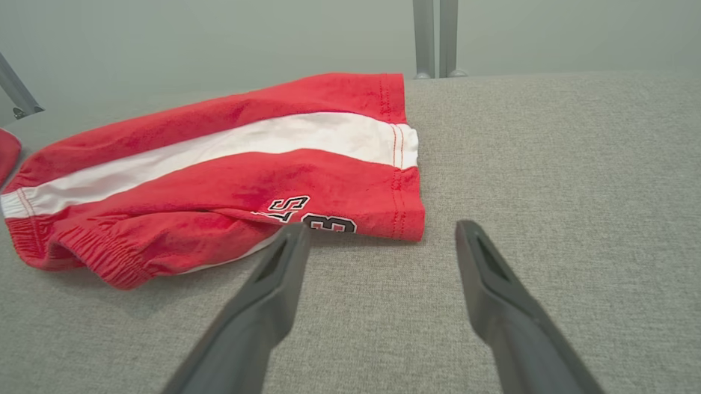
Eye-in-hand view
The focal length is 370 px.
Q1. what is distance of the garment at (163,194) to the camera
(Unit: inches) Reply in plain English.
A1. The z-distance from the camera to the garment at (163,194) is 9.1 in.

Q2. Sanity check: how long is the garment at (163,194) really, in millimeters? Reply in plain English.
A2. At its longest, the garment at (163,194) measures roughly 301 mm.

